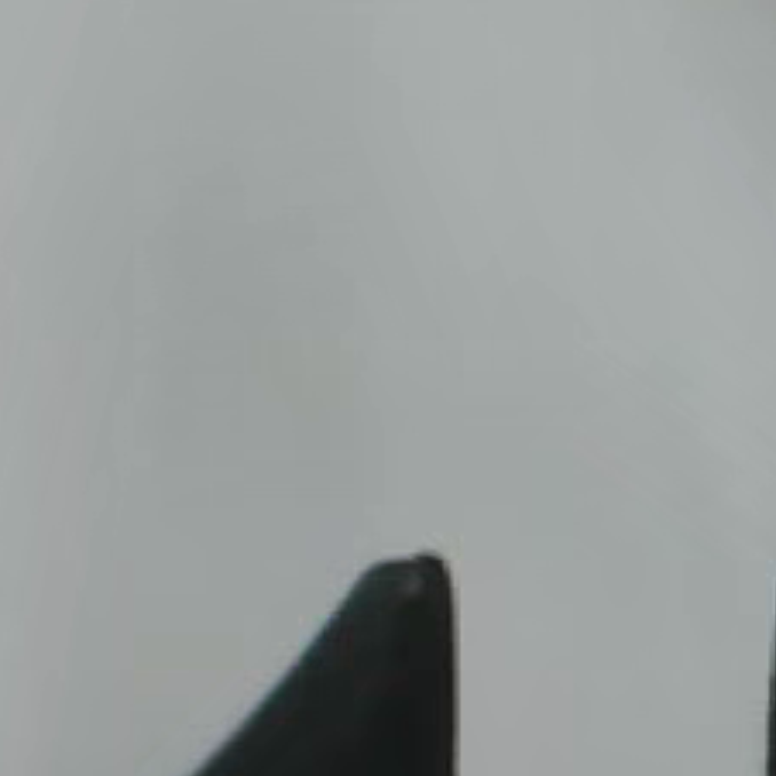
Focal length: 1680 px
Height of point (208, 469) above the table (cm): 0
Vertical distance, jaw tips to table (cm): 18
